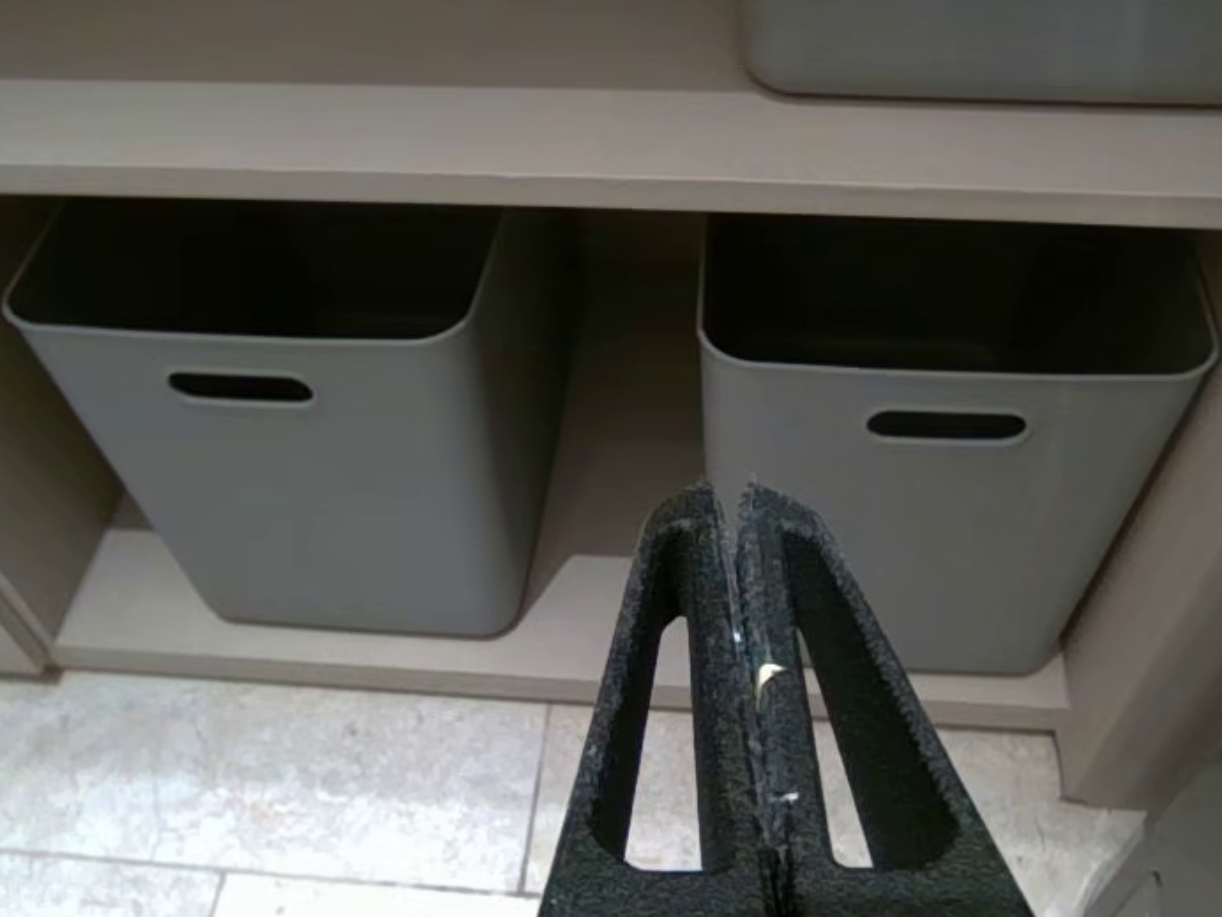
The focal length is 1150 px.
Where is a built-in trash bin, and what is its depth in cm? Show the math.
Position in the image: (996, 463)
Edges: (704, 436), (1158, 455)
Apparent size = √((1158 − 704)² + (455 − 436)²) = 454 px
True size ≈ 23.1 cm
Distance = focal length × true size ÷ apparent size = 1150 × 23.1 ÷ 454 = 58.5 cm
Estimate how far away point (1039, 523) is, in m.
0.632
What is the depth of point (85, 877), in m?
0.756
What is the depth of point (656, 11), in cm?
55.0
